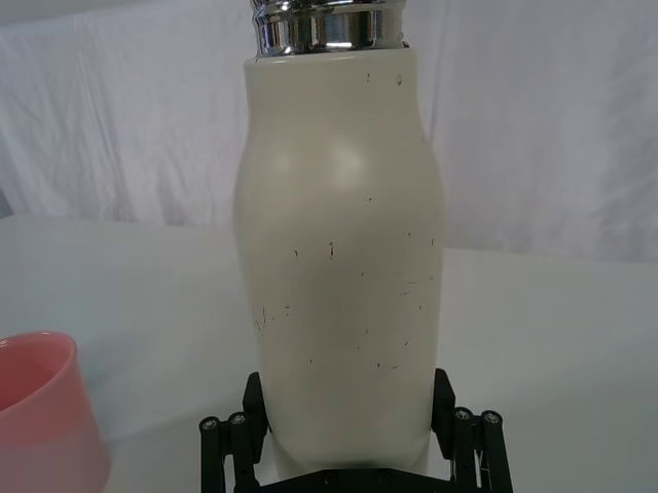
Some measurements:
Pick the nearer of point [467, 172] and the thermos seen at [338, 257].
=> the thermos seen at [338, 257]
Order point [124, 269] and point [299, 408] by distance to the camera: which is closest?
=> point [299, 408]
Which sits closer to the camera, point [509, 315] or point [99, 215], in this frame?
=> point [509, 315]
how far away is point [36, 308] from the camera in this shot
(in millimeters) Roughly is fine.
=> approximately 426 mm
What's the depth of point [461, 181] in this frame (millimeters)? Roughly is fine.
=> approximately 490 mm
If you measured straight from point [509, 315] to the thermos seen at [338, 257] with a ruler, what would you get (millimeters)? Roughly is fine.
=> approximately 290 mm
